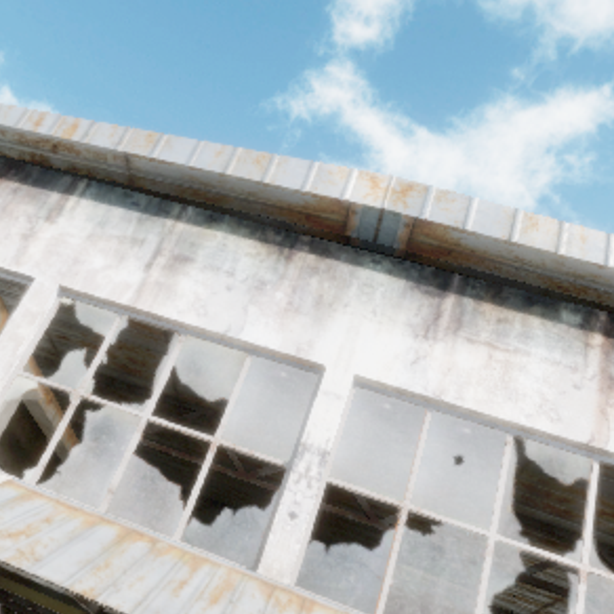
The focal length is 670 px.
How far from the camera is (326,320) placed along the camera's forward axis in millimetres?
8743

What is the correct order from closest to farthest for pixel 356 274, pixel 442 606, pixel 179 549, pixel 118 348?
1. pixel 179 549
2. pixel 356 274
3. pixel 118 348
4. pixel 442 606

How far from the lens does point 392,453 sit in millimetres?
14684

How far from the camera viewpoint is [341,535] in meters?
20.3

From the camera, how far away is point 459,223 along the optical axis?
8954 millimetres

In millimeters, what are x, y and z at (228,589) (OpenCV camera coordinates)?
(-762, 2692, 6230)

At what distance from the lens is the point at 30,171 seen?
32.3 ft

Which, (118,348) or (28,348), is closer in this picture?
(28,348)

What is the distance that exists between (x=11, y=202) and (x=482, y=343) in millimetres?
6815

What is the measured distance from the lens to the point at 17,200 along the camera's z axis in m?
9.51

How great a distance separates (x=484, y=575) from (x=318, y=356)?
9.83 feet

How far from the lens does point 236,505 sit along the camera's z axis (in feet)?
70.0

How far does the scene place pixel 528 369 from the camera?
8.57 meters

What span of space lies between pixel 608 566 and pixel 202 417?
9.12m

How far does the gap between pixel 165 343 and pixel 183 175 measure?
5122mm

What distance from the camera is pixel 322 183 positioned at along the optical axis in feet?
30.2

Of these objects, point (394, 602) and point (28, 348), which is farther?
point (394, 602)

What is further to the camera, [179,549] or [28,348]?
[28,348]

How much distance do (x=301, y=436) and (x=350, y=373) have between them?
99 cm

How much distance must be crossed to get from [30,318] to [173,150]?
3.08 meters

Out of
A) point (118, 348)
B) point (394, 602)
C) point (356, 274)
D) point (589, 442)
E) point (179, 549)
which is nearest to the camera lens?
point (179, 549)

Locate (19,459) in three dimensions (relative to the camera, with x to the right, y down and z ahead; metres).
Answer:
(-9.07, 4.82, 19.85)

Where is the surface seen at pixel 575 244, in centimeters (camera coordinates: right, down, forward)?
(314, -72, 888)
